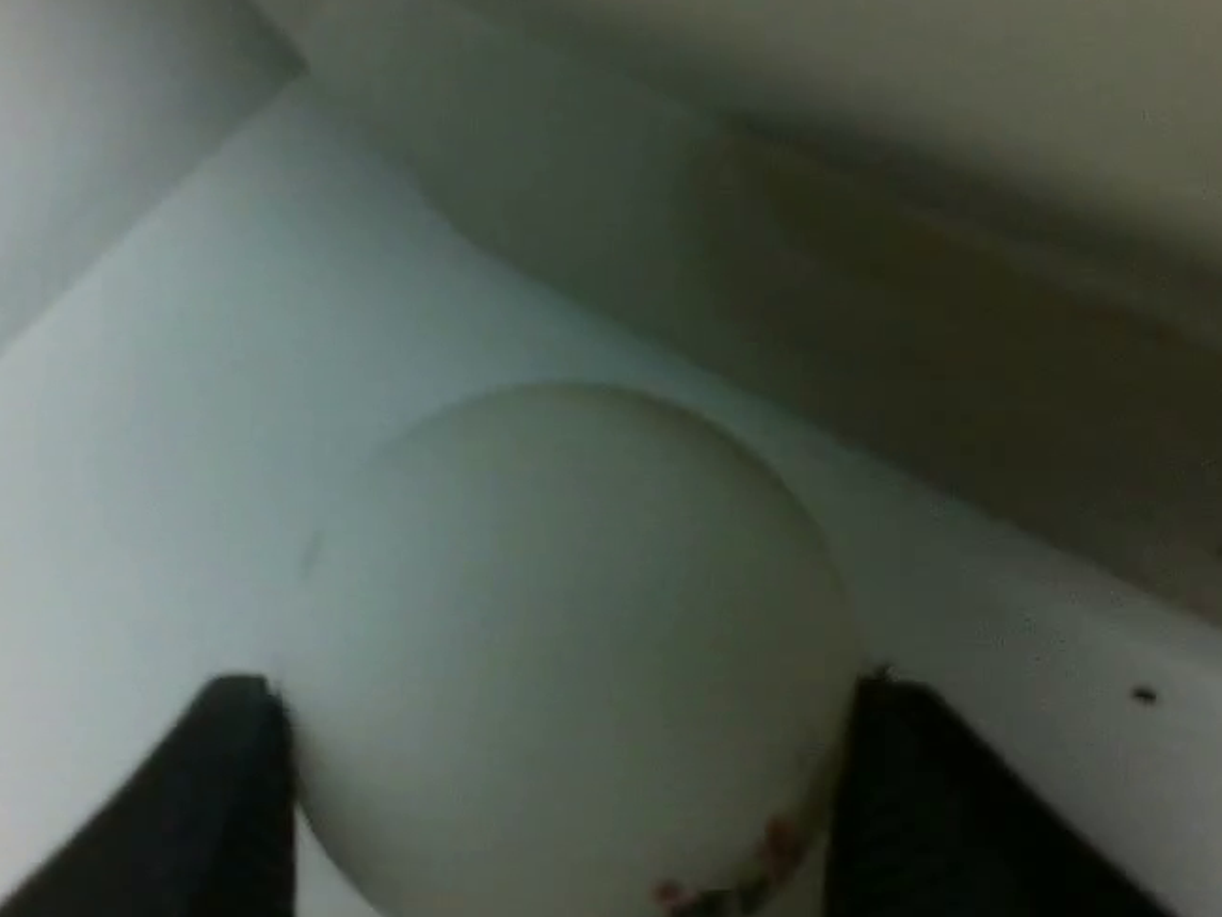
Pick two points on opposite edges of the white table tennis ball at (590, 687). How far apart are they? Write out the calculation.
Real span ≈ 3.6 cm
Endpoints: (298, 615), (837, 748)
Apparent span = √((837 − 298)² + (748 − 615)²) = 555 px
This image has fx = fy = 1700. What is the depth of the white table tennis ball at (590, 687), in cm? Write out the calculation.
Depth = focal length × real span ÷ apparent span = 1700 × 3.6 ÷ 555 = 11.0 cm
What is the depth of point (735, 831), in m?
0.10
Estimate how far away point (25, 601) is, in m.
0.17
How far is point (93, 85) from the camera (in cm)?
18.5
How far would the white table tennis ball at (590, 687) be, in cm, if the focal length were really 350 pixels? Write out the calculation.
Depth = focal length × real span ÷ apparent span = 350 × 3.6 ÷ 555 = 2.3 cm
